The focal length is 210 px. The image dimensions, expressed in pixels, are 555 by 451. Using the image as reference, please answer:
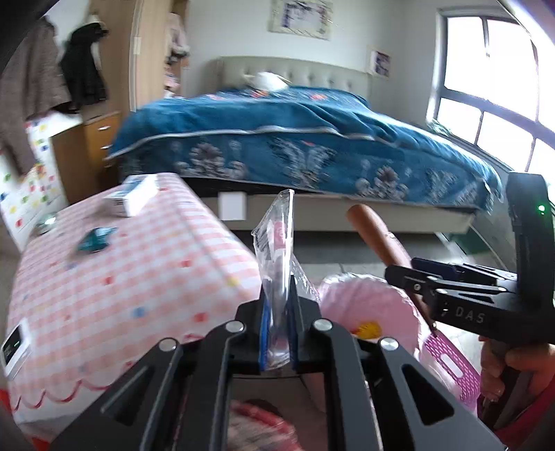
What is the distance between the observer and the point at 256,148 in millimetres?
576

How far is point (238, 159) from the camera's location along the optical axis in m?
0.595

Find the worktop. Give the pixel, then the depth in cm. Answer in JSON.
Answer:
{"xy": [121, 277], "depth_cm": 21.9}

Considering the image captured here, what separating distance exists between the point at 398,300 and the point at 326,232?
0.642m

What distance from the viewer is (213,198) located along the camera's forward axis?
0.682m

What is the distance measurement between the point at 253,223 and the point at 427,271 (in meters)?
0.643

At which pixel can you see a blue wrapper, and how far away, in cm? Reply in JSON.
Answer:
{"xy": [93, 239], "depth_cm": 24.0}

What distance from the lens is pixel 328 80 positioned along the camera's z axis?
197.4 cm

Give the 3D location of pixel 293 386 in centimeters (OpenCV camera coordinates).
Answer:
(4.8, 41.8, 48.1)

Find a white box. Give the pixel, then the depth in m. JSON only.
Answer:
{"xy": [135, 195], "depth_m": 0.327}

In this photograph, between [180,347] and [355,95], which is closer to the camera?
[180,347]

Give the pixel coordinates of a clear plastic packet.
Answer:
(275, 250)

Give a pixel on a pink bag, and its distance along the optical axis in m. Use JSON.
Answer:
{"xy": [367, 305], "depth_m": 0.483}

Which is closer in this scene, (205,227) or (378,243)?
(378,243)

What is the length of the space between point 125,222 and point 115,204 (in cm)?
4.3

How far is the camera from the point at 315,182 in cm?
65.8

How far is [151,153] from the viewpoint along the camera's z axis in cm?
54.9

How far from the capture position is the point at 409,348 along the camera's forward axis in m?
0.329

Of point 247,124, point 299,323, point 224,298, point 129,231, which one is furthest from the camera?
point 247,124

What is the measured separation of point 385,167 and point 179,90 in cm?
240.7

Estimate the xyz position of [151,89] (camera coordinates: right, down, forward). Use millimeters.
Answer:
(-1063, -1228, 1262)

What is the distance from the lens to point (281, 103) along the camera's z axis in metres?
0.543
